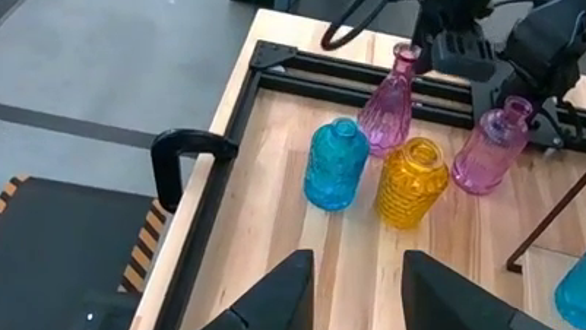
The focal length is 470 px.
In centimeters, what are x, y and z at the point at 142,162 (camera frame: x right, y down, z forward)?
(-51.4, -0.5, 166.2)

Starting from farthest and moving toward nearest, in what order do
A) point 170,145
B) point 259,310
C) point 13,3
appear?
1. point 13,3
2. point 170,145
3. point 259,310

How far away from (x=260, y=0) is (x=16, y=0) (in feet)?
3.54

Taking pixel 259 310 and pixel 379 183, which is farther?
pixel 379 183

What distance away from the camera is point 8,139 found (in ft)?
5.49

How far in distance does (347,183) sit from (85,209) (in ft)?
3.93

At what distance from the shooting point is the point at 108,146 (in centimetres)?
169.7

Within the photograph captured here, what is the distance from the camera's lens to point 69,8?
2206 millimetres

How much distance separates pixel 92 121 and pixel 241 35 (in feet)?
2.57

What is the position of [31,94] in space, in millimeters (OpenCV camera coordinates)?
(-968, -260, 1825)

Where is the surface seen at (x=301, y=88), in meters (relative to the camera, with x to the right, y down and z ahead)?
(0.014, -0.107, 0.671)

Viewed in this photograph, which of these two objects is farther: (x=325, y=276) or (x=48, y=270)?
(x=48, y=270)

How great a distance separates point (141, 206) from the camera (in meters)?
1.52

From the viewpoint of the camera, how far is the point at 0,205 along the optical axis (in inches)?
57.97

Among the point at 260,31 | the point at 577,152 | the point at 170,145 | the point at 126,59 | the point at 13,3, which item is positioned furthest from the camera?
the point at 13,3

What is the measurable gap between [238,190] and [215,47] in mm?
1676

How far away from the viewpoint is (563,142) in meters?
0.64

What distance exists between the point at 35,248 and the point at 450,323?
5.029ft

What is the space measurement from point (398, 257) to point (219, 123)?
278 millimetres

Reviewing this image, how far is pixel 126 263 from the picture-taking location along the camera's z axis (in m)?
1.38

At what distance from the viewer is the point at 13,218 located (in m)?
1.45

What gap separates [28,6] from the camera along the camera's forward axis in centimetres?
218.0

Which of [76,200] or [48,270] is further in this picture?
[76,200]
